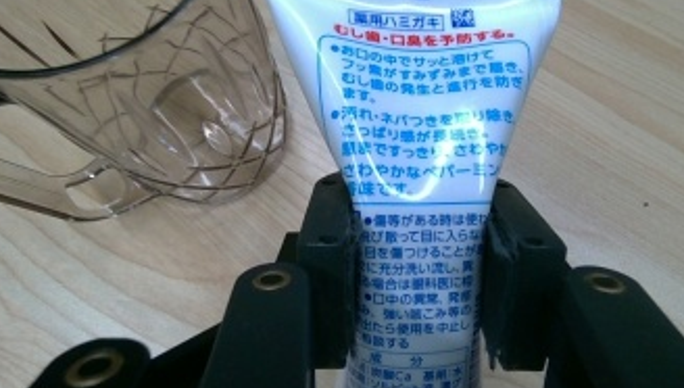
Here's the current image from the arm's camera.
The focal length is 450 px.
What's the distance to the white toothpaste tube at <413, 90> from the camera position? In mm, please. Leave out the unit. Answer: 80
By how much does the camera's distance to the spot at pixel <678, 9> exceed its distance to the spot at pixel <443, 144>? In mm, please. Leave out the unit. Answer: 125
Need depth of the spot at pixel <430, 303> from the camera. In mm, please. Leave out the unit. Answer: 86
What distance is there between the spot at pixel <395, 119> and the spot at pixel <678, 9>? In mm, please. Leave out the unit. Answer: 211
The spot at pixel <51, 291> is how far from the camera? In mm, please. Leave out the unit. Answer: 189
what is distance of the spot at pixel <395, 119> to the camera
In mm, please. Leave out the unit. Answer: 81
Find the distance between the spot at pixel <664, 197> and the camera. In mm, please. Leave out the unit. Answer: 177
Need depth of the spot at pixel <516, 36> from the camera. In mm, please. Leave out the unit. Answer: 78
